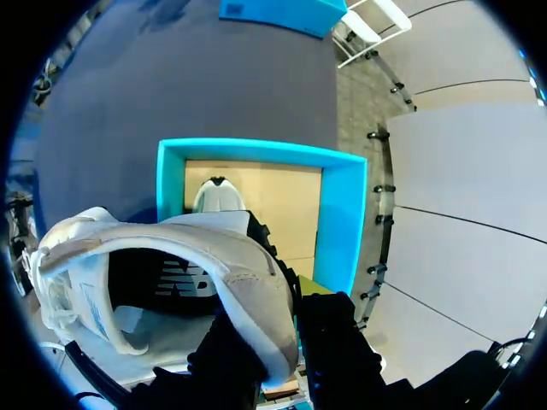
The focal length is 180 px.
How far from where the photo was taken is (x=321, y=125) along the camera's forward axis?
0.383 metres

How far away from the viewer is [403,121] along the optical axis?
113.5 centimetres

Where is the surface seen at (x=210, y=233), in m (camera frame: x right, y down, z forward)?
(-0.040, 0.012, 0.089)

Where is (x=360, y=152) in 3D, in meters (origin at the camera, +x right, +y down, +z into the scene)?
(0.627, -0.486, 1.372)

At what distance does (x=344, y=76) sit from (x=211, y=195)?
163.8 cm

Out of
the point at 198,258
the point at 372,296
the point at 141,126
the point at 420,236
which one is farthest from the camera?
the point at 372,296

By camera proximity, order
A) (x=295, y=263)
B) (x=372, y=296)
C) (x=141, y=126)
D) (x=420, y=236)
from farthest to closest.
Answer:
(x=372, y=296)
(x=420, y=236)
(x=295, y=263)
(x=141, y=126)

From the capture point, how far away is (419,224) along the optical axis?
3.992ft

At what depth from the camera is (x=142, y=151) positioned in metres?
0.257

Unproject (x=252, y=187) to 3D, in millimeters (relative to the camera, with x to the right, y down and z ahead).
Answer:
(-65, -44, 345)

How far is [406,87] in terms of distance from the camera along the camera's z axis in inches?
54.37

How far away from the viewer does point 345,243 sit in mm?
315

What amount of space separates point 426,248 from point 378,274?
68.9 centimetres

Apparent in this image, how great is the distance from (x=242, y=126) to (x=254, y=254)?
310mm

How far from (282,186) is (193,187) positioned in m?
0.177

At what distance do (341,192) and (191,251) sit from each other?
0.973 feet

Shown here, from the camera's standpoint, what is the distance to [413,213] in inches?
50.03

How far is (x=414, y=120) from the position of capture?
103.6cm

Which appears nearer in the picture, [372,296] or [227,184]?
[227,184]

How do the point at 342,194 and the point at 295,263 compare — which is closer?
the point at 342,194

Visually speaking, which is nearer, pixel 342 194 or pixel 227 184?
pixel 227 184

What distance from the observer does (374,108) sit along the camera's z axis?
1.378 metres

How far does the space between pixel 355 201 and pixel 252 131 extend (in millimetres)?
238
